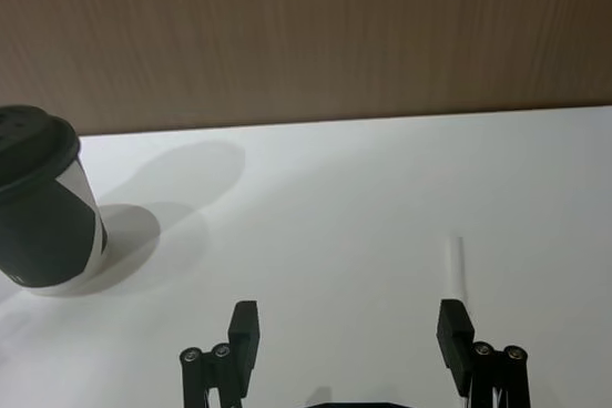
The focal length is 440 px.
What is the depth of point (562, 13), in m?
0.368
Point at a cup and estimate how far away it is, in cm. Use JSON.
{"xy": [32, 216], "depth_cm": 24.1}
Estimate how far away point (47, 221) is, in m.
0.248
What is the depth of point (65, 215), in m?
0.257
